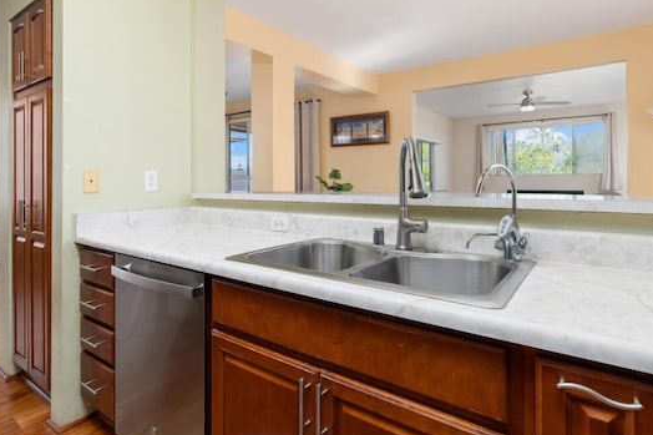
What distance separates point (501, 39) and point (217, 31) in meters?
2.92

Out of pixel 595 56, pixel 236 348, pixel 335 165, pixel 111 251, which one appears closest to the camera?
pixel 236 348

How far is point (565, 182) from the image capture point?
24.4 feet

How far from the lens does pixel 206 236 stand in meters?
1.72

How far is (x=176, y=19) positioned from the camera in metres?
2.00

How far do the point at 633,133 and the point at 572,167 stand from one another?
14.2 feet

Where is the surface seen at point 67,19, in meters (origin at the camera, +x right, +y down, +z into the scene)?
(-1.08, -0.83, 1.60)

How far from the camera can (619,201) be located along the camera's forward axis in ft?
3.77

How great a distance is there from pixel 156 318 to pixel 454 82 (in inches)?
168

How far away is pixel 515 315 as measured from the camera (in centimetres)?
73

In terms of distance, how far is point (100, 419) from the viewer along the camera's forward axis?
70.5 inches

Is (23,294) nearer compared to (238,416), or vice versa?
(238,416)

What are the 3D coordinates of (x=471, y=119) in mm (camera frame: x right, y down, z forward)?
(3065, -2088, 8257)

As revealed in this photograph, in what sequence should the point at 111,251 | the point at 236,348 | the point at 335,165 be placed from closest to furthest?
the point at 236,348 → the point at 111,251 → the point at 335,165

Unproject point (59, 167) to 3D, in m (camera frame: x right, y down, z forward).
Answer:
(-1.13, -0.21, 1.65)

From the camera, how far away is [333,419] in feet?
3.11

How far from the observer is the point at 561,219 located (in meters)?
1.23

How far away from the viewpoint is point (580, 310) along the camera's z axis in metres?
0.77

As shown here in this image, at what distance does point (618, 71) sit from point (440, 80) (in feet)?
7.51

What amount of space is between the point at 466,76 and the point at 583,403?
439 centimetres

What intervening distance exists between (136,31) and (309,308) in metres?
1.64

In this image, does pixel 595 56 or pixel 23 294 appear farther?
pixel 595 56

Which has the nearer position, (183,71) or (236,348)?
(236,348)
